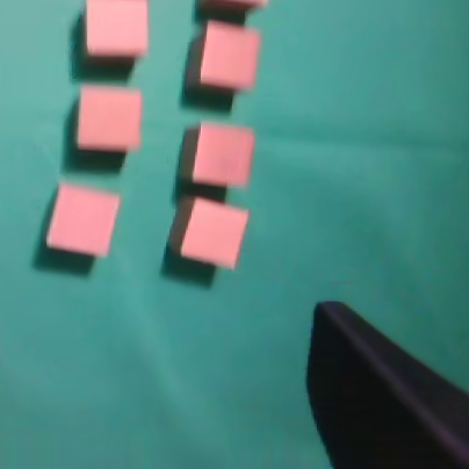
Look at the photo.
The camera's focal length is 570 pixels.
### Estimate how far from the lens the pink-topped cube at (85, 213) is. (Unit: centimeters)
28.2

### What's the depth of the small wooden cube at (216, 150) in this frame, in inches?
11.5

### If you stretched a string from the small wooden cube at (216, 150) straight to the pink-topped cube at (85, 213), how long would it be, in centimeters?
7.4

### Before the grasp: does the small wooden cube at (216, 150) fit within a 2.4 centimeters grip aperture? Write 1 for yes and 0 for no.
0

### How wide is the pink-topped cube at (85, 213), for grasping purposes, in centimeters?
3.0

